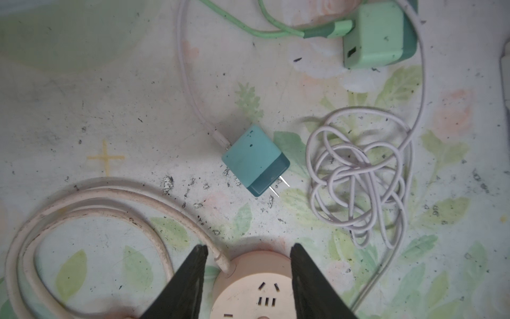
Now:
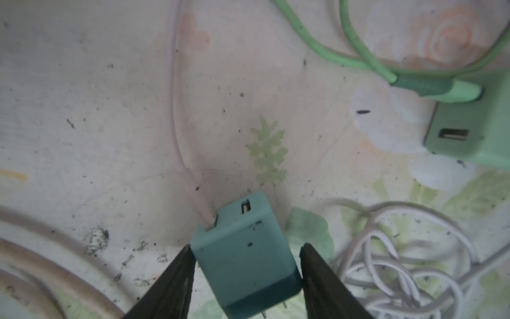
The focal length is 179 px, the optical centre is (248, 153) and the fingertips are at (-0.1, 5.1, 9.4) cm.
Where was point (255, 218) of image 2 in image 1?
[249, 131]
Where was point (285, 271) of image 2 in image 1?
[275, 155]
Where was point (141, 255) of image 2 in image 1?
[193, 187]
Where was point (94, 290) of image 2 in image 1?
[174, 209]
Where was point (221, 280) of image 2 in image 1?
[242, 171]
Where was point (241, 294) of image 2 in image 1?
[255, 175]
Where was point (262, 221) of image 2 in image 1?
[253, 130]
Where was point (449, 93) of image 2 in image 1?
[335, 30]
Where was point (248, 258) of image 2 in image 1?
[252, 153]
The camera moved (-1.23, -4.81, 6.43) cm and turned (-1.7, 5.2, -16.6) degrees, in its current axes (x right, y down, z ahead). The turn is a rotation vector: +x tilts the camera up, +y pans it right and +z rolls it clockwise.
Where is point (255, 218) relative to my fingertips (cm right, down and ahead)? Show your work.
Same point in image 1: (249, 131)
Lens distortion: small
Corrected for the turn = (249, 131) rotated by (1.7, -5.2, 16.6) degrees = (240, 124)
Disparity in y = 124 - 218 = -94 px
Pixels from centre = 124 - 153 = -29 px
Depth = (focal length × move down - pixels from centre × move ahead) / disparity = (179 × (-4.81) - (-29) × 6.43) / (-94) = (-860.99 - (-186.47)) / (-94) = -674.52 / (-94) = 7.2 cm
Right of the camera ≈ 0.3 cm
Down from the camera ≈ 2.4 cm
From the fingertips = (right, down, depth) - fingertips = (0.3, 2.4, 7.2) - (-0.1, 5.1, 9.4) = (0.4, -2.7, -2.2) cm
If I closed now, would that point be between the fingertips? no
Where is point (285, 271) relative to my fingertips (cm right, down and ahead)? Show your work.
Same point in image 1: (275, 155)
Lens distortion: small
Corrected for the turn = (275, 155) rotated by (1.7, -5.2, 16.6) degrees = (258, 155)
Disparity in y = 155 - 271 = -116 px
Pixels from centre = 155 - 153 = 2 px
Depth = (focal length × move down - pixels from centre × move ahead) / disparity = (179 × (-4.81) - 2 × 6.43) / (-116) = (-860.99 - 12.86) / (-116) = -873.85 / (-116) = 7.5 cm
Right of the camera ≈ 1.6 cm
Down from the camera ≈ 4.7 cm
From the fingertips = (right, down, depth) - fingertips = (1.6, 4.7, 7.5) - (-0.1, 5.1, 9.4) = (1.7, -0.4, -1.9) cm
If I closed now, would that point be between the fingertips? maybe
